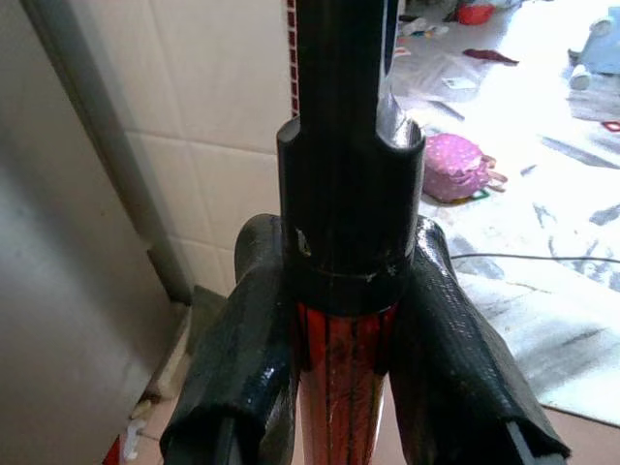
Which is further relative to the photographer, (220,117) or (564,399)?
(564,399)

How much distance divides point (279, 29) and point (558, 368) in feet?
2.943

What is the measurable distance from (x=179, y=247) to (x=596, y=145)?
154.7cm

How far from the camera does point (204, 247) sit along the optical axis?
0.823m

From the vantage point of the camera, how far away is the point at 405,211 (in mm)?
61

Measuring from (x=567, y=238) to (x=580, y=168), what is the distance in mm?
405

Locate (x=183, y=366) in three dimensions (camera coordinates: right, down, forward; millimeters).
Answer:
(-269, 293, 844)

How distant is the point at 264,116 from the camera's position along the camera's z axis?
1.799ft

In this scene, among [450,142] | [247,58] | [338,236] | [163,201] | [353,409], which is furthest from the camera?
[450,142]

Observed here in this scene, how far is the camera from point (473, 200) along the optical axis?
4.198ft

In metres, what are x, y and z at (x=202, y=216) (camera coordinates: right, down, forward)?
(-0.204, -0.025, 0.755)

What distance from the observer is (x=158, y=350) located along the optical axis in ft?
2.609

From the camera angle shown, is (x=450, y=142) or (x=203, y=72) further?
(x=450, y=142)

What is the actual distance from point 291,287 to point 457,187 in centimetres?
123.1

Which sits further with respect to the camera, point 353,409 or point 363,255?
point 353,409

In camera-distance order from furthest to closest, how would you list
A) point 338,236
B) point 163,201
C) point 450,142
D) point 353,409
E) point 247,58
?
1. point 450,142
2. point 163,201
3. point 247,58
4. point 353,409
5. point 338,236

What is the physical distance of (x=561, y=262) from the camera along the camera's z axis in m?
1.080

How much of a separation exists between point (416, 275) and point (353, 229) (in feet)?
0.062

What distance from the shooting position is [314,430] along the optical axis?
97 millimetres

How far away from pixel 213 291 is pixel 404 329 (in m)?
0.895

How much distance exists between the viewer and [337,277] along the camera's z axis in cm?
6.4

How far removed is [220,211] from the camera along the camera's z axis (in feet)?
2.387

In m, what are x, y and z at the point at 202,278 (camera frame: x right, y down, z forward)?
(-0.244, 0.112, 0.904)
